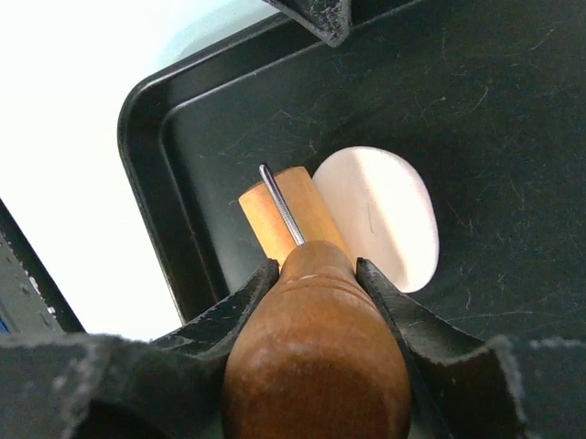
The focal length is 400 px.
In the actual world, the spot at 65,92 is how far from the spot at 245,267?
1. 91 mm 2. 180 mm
2
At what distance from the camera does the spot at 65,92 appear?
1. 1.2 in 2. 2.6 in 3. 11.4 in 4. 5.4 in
3
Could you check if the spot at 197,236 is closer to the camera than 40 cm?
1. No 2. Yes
2
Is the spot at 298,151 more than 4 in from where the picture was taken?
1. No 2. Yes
2
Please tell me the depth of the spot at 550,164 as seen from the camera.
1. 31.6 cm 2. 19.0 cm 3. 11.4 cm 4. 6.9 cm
2
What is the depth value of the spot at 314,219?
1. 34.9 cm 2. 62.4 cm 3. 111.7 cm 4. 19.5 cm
4
